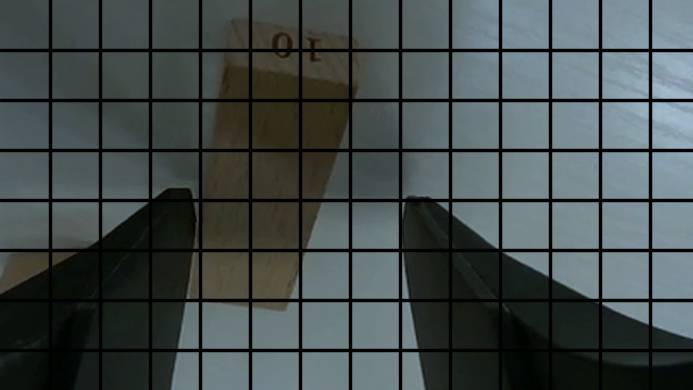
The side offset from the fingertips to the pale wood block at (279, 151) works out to 0.2 centimetres to the left.
